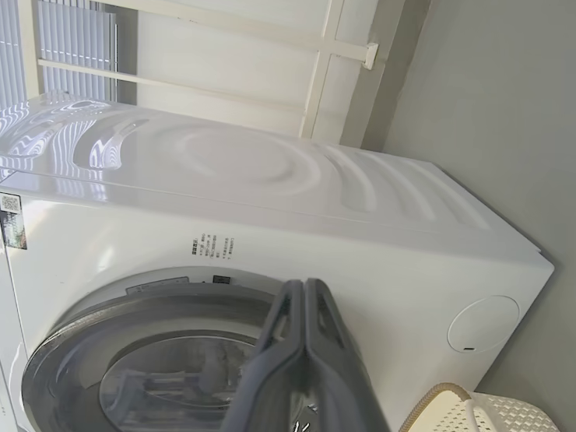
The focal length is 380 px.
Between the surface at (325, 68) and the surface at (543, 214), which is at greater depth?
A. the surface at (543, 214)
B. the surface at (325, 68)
B

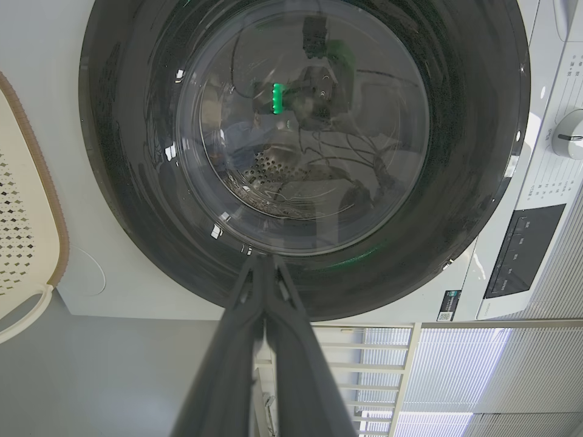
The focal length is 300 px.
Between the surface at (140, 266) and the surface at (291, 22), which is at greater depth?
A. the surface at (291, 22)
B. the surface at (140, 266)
B

